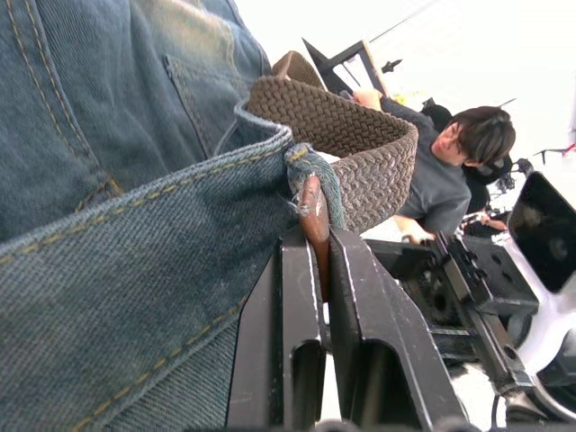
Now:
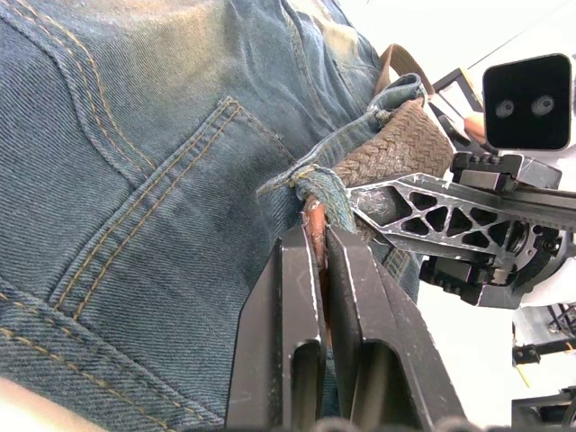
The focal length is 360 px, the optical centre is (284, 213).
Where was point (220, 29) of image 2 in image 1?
out of view
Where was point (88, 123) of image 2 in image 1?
out of view
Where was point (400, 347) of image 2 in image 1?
on the gripper
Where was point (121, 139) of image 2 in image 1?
out of view
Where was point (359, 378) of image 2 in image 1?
on the gripper
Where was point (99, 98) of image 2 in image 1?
out of view
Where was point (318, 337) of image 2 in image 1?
on the gripper
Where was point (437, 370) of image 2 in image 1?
on the gripper
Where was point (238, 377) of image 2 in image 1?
on the gripper
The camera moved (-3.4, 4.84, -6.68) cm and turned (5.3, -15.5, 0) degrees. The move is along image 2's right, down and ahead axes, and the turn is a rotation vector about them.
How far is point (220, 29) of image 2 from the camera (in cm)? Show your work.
Match in image 1: out of view, so can't triangulate
Depth by eye ≈ 21.0 cm
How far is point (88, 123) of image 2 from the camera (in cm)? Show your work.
Match in image 1: out of view, so can't triangulate
Depth by eye ≈ 12.7 cm
